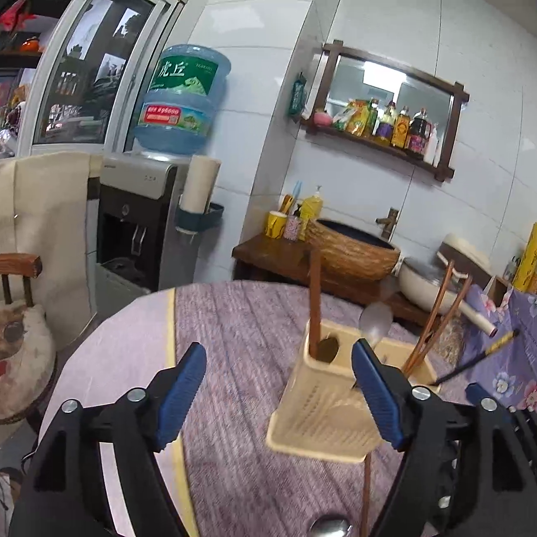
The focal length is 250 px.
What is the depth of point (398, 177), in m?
1.041
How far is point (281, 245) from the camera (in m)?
1.030
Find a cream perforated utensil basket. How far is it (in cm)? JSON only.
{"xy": [322, 418], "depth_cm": 21.7}
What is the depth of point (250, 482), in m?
0.204
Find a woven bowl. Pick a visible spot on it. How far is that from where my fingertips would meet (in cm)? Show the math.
Where the fingertips would meet: at (278, 343), depth ≈ 13.1 cm
Woven bowl: at (350, 250), depth ≈ 79.6 cm
Forward = object depth - fingertip depth = 79.6 - 13.1 = 66.5 cm
Right of the fingertips ≈ 23.2 cm
Down from the fingertips ≈ -12.1 cm
Distance = sqrt(forward^2 + right^2 + down^2) = sqrt(66.5^2 + 23.2^2 + (-12.1)^2) = 71.5 cm
